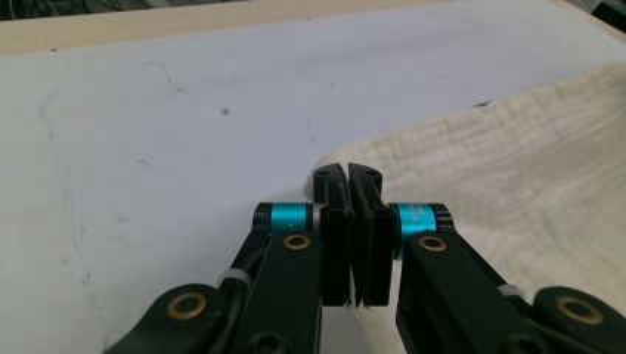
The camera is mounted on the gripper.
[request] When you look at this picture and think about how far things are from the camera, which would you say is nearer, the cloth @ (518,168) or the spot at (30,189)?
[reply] The spot at (30,189).
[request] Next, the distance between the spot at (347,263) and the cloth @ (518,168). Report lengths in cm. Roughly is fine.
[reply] 19 centimetres.
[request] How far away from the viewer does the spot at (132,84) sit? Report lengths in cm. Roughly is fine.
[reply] 21 centimetres.
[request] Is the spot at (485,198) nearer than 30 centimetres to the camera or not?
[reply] Yes.
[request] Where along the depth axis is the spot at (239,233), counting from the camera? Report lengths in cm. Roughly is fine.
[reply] 16 centimetres.
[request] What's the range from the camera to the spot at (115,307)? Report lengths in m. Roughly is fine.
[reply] 0.13 metres.
